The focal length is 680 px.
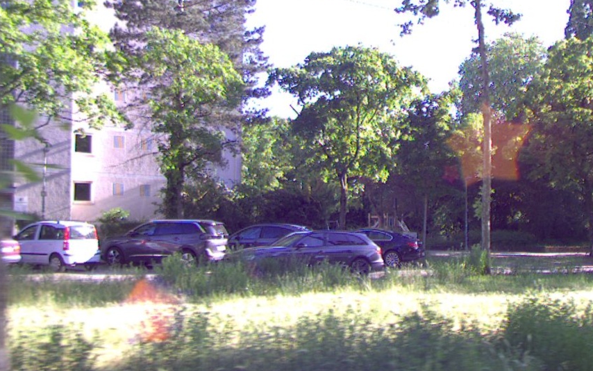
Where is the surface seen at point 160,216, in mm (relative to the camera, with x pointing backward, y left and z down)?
(-43668, 8419, 1879)

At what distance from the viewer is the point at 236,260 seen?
44.8 feet

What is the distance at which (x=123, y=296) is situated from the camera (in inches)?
446

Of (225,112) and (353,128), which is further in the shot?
(225,112)

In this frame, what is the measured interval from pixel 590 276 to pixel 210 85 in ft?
55.8

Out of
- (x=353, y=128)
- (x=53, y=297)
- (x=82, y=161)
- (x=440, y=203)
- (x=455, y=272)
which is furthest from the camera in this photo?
(x=440, y=203)

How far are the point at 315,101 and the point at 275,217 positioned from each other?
27.5 ft

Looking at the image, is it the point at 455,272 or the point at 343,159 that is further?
the point at 343,159

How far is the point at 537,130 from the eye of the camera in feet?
107

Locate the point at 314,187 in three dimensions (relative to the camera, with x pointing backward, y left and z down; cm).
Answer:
(-3798, -106, 14)

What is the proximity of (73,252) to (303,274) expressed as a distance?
10.2m

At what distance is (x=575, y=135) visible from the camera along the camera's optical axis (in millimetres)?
35660

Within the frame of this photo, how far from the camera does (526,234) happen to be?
1757 inches

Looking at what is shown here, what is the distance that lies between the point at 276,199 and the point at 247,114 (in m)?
4.63

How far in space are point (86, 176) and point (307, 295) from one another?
106 feet

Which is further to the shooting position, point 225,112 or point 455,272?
point 225,112

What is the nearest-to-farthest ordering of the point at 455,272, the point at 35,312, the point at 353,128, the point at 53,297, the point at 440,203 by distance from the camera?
the point at 35,312, the point at 53,297, the point at 455,272, the point at 353,128, the point at 440,203

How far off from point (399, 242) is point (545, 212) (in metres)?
24.4

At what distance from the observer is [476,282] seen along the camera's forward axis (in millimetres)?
14805

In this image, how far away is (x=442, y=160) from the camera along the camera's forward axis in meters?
29.4

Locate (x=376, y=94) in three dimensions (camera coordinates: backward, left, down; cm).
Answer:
(-3167, -374, -403)

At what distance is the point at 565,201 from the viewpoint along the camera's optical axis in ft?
165

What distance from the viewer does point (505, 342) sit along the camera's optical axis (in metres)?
6.22
